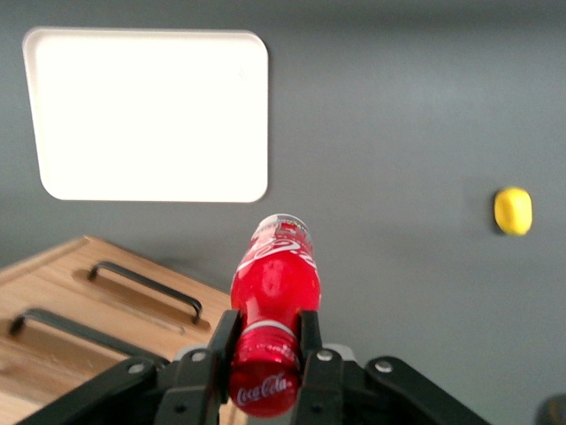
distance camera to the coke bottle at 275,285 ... 6.5 inches
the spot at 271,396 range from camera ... 4.7 inches
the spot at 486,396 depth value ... 27.0 inches
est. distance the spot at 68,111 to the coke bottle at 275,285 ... 22.1 inches
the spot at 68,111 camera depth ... 21.7 inches
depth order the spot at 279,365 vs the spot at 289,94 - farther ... the spot at 289,94
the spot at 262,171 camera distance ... 22.7 inches
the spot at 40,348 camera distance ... 13.4 inches
